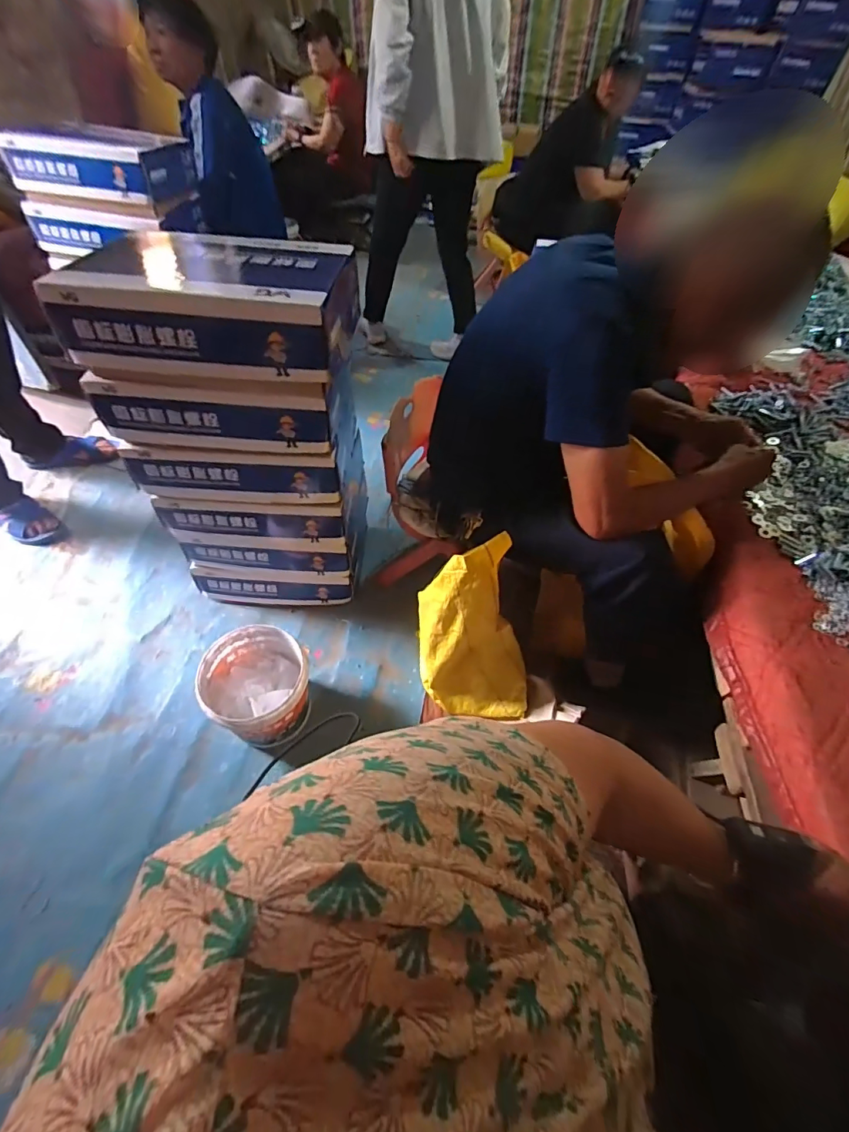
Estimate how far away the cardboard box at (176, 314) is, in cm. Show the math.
Opposite edges: (36, 294), (358, 316)
Physical size ≈ 53.0 cm
Size in the image = √((358 - 36)² + (316 - 294)²) = 323 px
Focal length ≈ 460 px
Depth = focal length · physical size / size in the image = 460 · 53.0 / 323 = 75.5 cm
